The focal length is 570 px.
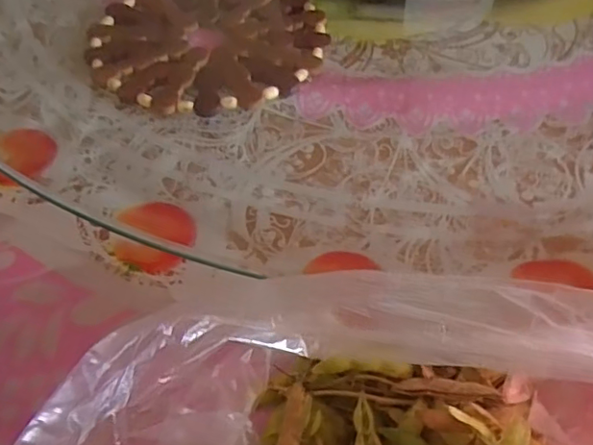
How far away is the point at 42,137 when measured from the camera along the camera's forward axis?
364mm

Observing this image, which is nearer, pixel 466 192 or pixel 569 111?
pixel 466 192

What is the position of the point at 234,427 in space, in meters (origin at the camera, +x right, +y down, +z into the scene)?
(-0.023, 0.078, 0.215)

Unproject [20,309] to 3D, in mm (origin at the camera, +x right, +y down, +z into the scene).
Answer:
(-139, 44, 299)

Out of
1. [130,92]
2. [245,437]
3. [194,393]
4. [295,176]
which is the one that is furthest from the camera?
[130,92]

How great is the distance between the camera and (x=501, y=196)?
0.32 m

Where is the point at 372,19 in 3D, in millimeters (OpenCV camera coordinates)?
(55, -144, 420)

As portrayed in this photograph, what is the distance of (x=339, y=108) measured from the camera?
36.9 centimetres

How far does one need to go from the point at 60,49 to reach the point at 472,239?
11.89 inches

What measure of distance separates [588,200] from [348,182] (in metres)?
0.13

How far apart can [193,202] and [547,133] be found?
21.5cm

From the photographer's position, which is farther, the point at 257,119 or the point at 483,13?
the point at 483,13

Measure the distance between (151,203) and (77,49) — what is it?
14.6 cm

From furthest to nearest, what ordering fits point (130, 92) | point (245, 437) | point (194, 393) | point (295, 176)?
1. point (130, 92)
2. point (295, 176)
3. point (194, 393)
4. point (245, 437)

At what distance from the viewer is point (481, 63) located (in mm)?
378

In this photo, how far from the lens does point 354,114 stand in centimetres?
36.5

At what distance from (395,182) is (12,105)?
0.803ft

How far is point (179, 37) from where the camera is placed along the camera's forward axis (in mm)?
408

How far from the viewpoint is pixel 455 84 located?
0.37 m

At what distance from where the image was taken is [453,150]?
1.120ft

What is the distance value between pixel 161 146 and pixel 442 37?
0.662ft

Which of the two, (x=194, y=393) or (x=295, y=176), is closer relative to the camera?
(x=194, y=393)

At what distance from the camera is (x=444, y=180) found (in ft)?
1.08
